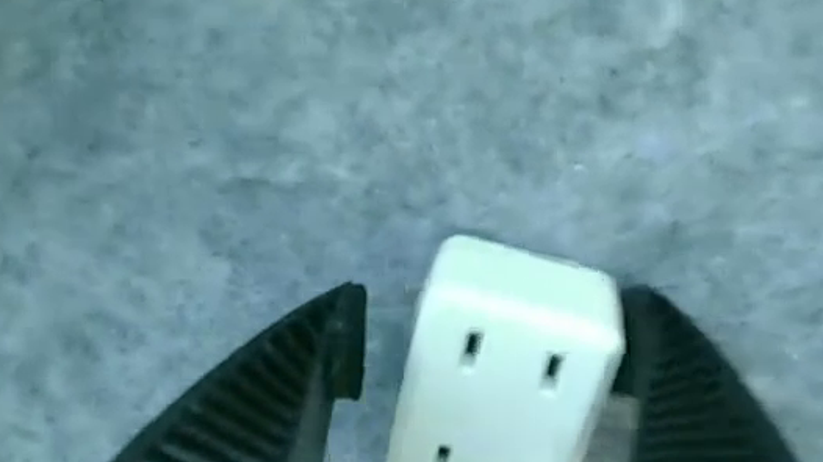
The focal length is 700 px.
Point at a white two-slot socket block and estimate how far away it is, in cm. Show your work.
Location: (517, 342)
Endpoints: (404, 378), (594, 426)
Apparent size = sqrt((594 - 404)^2 + (426 - 378)^2) = 196 px
Physical size: about 3.4 cm
Distance = focal length * physical size / apparent size = 700 * 3.4 / 196 = 12.1 cm
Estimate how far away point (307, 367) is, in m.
0.106
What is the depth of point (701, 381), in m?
0.102
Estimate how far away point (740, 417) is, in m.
0.095
